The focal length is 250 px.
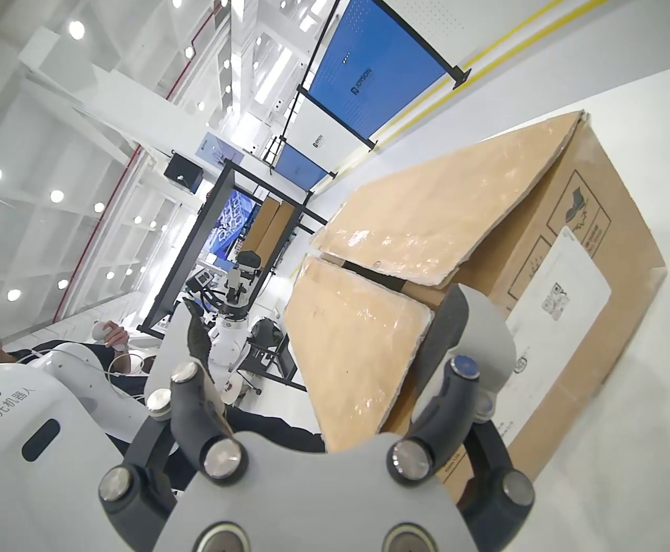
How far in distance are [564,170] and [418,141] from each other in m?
2.43

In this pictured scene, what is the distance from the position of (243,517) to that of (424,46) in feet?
8.85

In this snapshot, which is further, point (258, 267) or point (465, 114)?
point (465, 114)

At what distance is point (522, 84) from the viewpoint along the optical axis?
4.246 ft

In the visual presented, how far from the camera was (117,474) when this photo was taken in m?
0.06

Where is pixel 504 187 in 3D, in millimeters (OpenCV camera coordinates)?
(104, -55, 142)

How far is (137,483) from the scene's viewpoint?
65 millimetres

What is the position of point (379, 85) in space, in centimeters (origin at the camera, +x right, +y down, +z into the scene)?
(51.4, -188.4, 232.0)

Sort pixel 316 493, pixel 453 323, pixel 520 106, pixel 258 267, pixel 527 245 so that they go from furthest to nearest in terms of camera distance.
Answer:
pixel 520 106
pixel 258 267
pixel 527 245
pixel 453 323
pixel 316 493

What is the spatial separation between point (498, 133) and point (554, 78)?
34.2 centimetres

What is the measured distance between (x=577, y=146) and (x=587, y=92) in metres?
1.43

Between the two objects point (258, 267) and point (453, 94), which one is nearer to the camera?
point (258, 267)

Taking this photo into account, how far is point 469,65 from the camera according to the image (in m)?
1.82

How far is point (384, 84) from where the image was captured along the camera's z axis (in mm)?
2290

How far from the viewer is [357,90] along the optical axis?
2481 millimetres

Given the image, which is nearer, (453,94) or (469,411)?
(469,411)

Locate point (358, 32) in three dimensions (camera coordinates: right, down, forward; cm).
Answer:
(26.9, -203.7, 191.5)

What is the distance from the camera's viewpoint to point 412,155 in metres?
2.13

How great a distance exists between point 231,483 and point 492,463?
7.3 cm

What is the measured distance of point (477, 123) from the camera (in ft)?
5.00

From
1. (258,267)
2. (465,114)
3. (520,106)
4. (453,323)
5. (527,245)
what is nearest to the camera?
(453,323)

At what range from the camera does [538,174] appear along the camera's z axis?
127 millimetres

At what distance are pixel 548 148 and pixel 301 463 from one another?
186 mm
